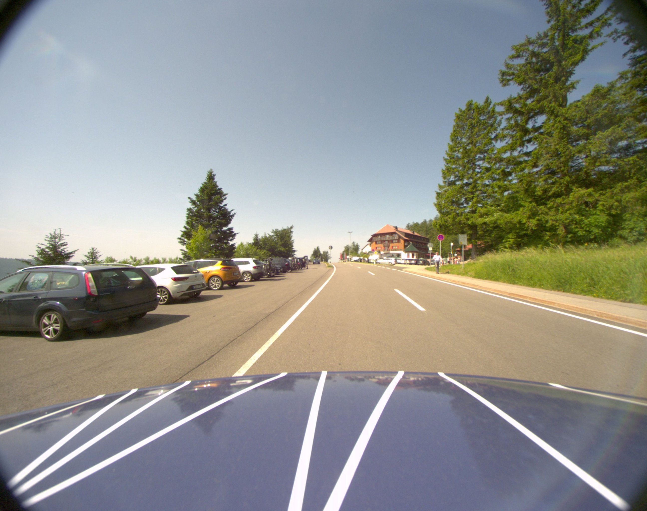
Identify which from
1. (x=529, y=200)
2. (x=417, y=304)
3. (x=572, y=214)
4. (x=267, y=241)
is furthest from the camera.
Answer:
(x=267, y=241)

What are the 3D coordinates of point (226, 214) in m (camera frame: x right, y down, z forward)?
(-10.59, -4.73, 24.56)

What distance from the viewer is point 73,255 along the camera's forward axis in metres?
19.5

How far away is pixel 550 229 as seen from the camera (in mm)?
20085

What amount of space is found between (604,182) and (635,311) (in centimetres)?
1665

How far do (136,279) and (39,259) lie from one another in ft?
70.2

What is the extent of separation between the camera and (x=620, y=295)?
712 cm

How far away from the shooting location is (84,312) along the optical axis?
441 centimetres

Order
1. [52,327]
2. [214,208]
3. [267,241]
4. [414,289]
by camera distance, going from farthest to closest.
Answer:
[267,241] > [214,208] > [414,289] > [52,327]

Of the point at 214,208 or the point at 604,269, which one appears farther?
the point at 214,208

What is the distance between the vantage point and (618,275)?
25.3 feet

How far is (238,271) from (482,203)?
78.3 ft

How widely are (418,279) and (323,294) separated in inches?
328

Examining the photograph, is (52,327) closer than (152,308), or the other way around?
(52,327)

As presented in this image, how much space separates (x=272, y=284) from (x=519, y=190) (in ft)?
72.3

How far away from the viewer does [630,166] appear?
15.5 meters

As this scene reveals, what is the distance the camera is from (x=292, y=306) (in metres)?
7.69

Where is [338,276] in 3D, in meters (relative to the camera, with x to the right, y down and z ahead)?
(1.13, 1.48, 18.39)

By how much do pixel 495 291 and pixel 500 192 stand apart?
15.8 m

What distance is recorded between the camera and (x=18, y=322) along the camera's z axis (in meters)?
4.55

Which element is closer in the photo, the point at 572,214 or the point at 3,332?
the point at 3,332

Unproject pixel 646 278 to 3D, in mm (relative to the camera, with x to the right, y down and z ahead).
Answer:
(10017, 636, 7075)

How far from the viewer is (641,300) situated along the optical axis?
665 centimetres
